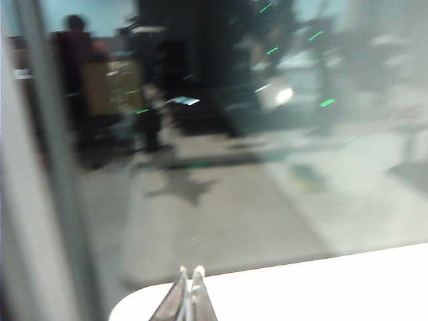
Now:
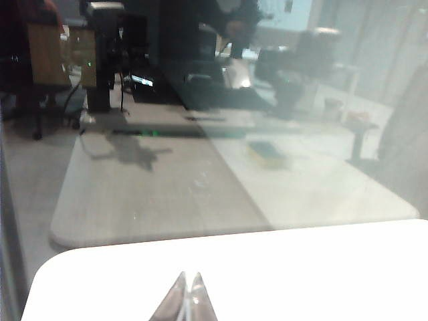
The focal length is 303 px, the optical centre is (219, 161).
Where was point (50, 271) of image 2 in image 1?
[128, 308]
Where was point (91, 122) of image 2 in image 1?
[147, 160]
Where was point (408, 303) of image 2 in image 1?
out of view
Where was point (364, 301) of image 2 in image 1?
out of view
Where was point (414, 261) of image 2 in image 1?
out of view
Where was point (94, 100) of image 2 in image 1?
[148, 140]
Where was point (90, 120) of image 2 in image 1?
[146, 158]
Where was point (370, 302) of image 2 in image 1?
out of view
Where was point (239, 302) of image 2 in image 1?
out of view
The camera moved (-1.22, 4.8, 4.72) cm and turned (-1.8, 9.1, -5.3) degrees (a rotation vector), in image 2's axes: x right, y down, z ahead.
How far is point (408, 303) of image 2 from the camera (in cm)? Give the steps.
In image 1: out of view, so can't triangulate
Depth by eye ≈ 39.4 cm
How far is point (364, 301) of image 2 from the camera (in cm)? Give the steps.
In image 1: out of view, so can't triangulate
Depth by eye ≈ 39.1 cm
